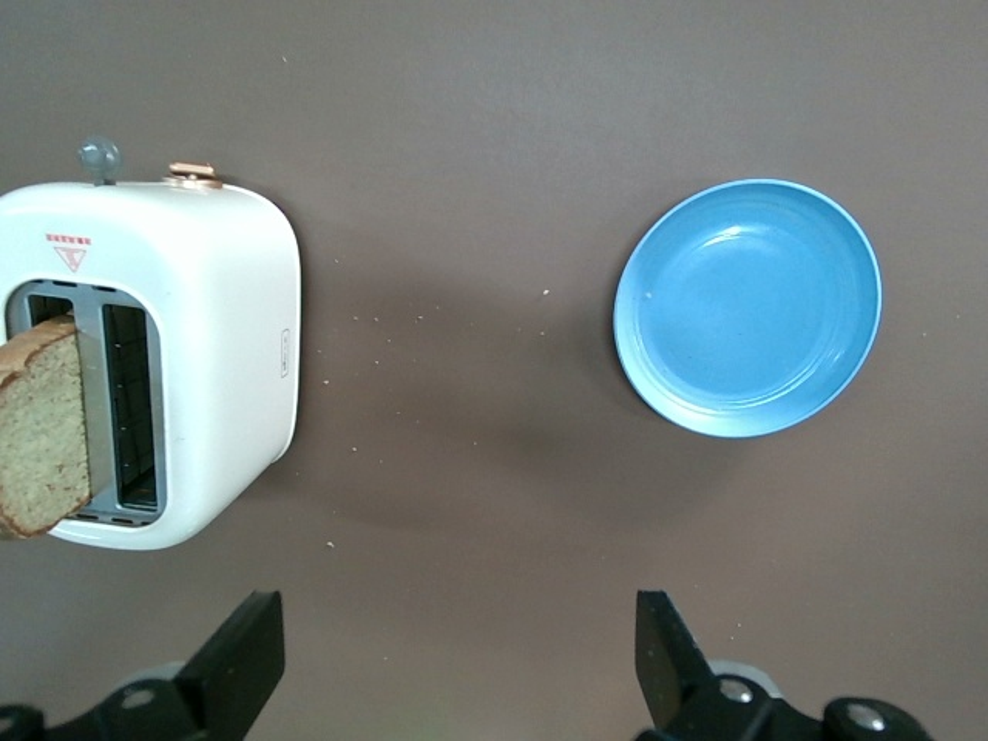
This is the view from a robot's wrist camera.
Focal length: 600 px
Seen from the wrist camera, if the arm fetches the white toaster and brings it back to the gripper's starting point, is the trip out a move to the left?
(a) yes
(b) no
(a) yes
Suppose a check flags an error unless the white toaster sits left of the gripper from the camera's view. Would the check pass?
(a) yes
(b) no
(a) yes
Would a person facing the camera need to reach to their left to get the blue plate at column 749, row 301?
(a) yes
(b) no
(a) yes
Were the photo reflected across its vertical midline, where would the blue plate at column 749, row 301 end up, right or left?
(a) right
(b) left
(b) left
